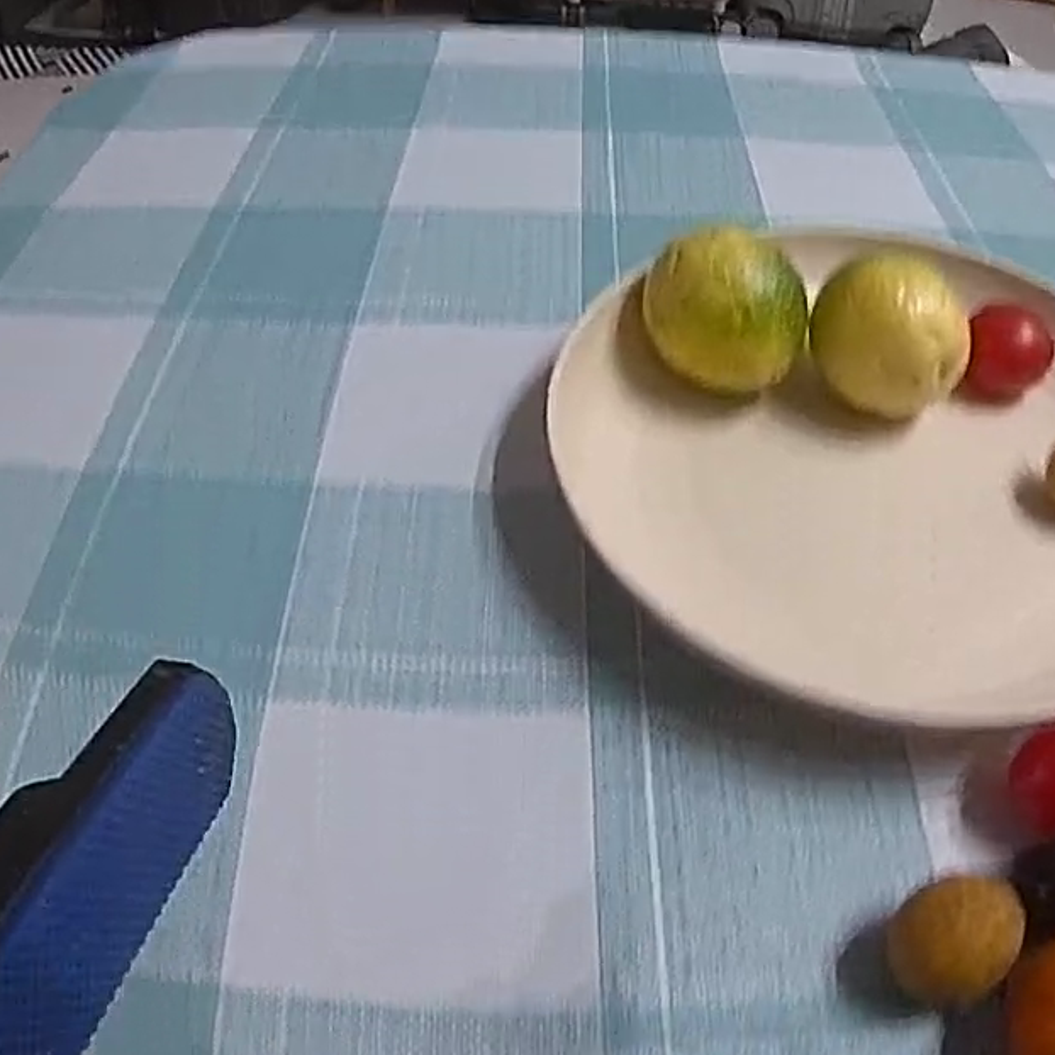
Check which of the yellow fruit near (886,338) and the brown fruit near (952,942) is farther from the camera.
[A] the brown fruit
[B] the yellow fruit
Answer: B
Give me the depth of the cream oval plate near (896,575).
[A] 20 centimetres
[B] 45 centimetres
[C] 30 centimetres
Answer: C
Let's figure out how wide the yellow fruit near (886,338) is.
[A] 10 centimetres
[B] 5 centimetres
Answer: B
